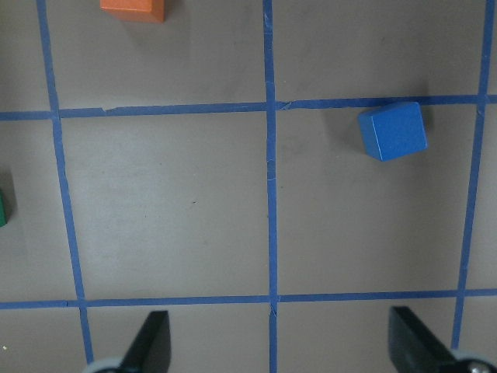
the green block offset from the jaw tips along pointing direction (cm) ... 27.1
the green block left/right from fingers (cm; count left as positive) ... 30.9
